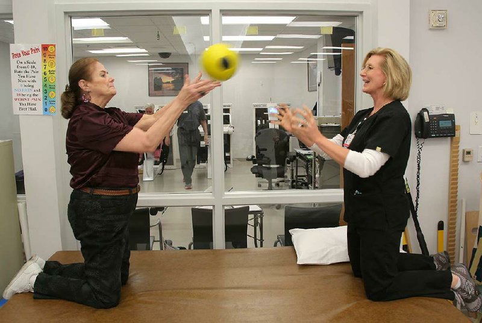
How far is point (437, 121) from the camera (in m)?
2.85
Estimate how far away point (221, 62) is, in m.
1.87
